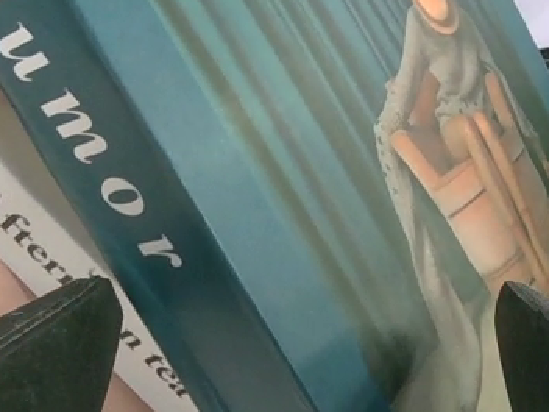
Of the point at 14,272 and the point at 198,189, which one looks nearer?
the point at 198,189

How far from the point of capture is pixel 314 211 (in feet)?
0.49

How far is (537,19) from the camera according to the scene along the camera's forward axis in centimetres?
58.8

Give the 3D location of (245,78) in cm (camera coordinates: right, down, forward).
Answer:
(-0.7, -2.8, 14.9)

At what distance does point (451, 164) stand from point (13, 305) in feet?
0.48

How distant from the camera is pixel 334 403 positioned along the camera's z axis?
0.449 feet

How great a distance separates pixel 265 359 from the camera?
134 millimetres

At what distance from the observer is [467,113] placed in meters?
0.21

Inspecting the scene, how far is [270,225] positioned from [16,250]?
10.8 centimetres

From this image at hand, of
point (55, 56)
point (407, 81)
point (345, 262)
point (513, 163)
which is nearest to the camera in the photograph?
point (55, 56)

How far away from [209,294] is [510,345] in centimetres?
6.2

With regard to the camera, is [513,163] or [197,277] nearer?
[197,277]

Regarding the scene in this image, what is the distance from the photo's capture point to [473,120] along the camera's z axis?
0.683 ft

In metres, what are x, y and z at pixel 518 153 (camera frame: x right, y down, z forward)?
(0.082, -0.018, 0.222)

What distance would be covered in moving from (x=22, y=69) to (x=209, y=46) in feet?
0.12

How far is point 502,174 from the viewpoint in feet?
0.69

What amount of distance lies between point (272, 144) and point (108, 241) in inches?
1.58

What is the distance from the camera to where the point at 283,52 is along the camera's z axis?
160mm

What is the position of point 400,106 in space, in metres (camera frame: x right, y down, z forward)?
(0.034, -0.028, 0.185)

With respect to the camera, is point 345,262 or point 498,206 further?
point 498,206

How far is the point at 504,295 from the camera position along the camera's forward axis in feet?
0.46

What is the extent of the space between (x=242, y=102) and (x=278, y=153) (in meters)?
0.01

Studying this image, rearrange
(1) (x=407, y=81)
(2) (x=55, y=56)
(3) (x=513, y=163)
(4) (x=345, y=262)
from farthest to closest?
(3) (x=513, y=163)
(1) (x=407, y=81)
(4) (x=345, y=262)
(2) (x=55, y=56)
